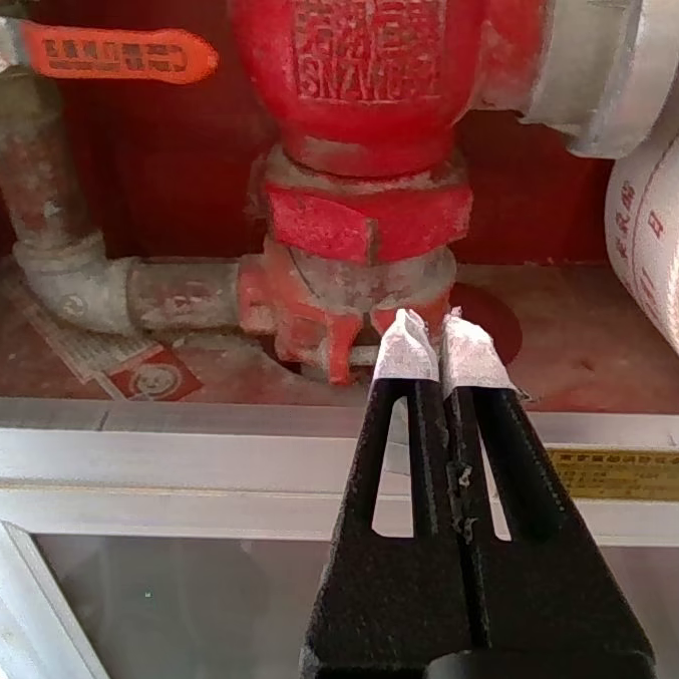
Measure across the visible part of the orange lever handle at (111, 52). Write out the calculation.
True size ≈ 6.9 cm
Edge pixels: (26, 48), (218, 59)
Size in the image = √((218 - 26)² + (59 - 48)²) = 192 px
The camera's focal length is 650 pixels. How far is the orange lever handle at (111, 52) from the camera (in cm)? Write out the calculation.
Distance = focal length · true size / size in the image = 650 · 6.9 / 192 = 23.4 cm
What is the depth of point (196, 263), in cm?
32.8
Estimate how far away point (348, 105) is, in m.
0.22
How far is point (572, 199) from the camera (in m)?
0.37
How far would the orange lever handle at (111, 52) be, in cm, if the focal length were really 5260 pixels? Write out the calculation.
Distance = focal length · true size / size in the image = 5260 · 6.9 / 192 = 189.0 cm
